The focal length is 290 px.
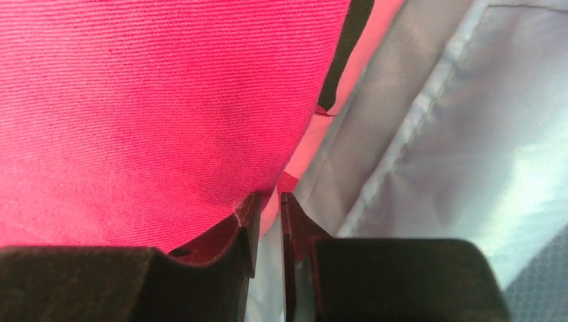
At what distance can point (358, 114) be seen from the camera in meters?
0.182

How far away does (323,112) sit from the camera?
0.175m

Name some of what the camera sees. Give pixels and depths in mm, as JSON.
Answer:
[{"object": "pink cloth", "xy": [154, 114], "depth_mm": 119}]

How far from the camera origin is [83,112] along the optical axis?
0.115 m

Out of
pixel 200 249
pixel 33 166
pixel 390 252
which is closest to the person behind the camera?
pixel 390 252

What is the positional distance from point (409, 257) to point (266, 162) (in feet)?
0.359

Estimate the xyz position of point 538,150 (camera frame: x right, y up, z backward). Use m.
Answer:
(0.093, 0.005, -0.105)

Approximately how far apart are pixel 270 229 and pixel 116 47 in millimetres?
182

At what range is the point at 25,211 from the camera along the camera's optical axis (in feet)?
0.448

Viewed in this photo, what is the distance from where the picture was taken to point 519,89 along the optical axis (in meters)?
0.105

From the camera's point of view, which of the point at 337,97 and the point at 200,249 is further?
the point at 337,97

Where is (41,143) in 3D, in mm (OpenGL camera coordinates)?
(-102, 8, -120)

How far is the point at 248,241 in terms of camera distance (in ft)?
0.317

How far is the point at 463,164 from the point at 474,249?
101mm

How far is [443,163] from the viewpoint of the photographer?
0.417 ft

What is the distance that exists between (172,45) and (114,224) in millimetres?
92

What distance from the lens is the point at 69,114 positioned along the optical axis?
0.377 feet

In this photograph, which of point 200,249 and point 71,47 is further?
point 71,47
